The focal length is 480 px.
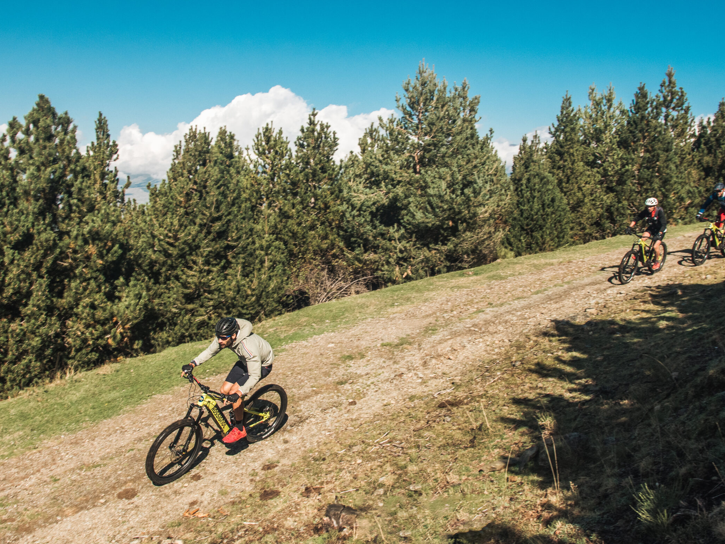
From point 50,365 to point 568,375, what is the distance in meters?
12.6

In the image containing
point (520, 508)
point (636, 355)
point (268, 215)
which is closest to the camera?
point (520, 508)

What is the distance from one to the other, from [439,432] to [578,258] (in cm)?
1526

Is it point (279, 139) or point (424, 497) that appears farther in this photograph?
point (279, 139)

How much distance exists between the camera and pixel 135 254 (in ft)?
48.2

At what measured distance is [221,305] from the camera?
633 inches

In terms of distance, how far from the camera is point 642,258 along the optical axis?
14.4 meters

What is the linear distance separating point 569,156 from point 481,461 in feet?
87.9

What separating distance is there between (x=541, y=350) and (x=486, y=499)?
508cm

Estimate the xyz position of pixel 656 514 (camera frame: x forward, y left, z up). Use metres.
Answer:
(4.28, -2.48, -2.05)

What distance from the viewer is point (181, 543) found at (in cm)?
582

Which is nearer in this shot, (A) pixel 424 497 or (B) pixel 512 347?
(A) pixel 424 497

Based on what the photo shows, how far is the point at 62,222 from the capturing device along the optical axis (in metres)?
12.8

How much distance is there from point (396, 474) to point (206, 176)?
1259cm

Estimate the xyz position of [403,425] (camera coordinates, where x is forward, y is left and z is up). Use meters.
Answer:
(7.95, -0.65, -2.49)

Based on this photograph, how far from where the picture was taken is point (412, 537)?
5320mm

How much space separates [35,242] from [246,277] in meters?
6.67

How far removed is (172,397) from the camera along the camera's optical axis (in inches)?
414

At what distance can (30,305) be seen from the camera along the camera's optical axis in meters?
11.6

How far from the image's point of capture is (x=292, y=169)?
23.0 metres

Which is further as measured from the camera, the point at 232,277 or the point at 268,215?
the point at 268,215

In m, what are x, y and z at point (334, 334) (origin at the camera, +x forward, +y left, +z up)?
(13.52, 0.80, -1.73)

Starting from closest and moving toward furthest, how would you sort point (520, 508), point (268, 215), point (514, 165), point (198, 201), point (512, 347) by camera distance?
point (520, 508), point (512, 347), point (198, 201), point (268, 215), point (514, 165)
